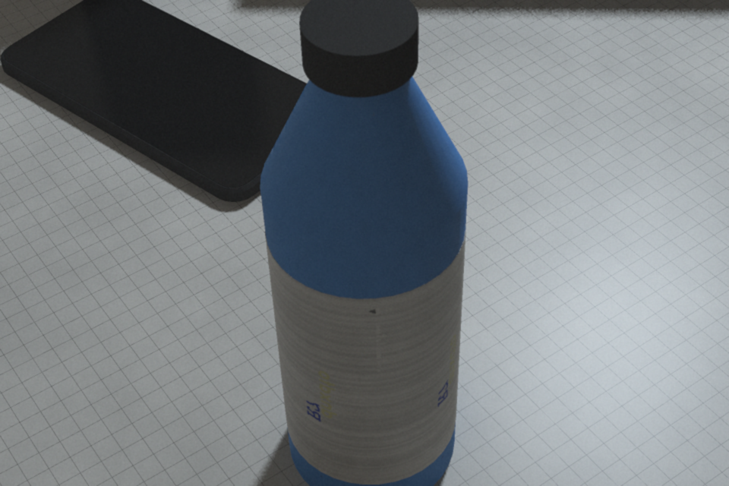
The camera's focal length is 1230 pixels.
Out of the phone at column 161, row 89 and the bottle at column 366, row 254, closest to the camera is the bottle.
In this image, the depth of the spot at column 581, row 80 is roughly 57.5 cm.
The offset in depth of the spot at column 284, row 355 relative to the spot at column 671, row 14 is -22.6 cm.
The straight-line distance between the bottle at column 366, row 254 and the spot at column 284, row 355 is 6.9 cm.
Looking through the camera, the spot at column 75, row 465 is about 43.3 cm away.
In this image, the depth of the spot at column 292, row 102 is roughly 55.6 cm.
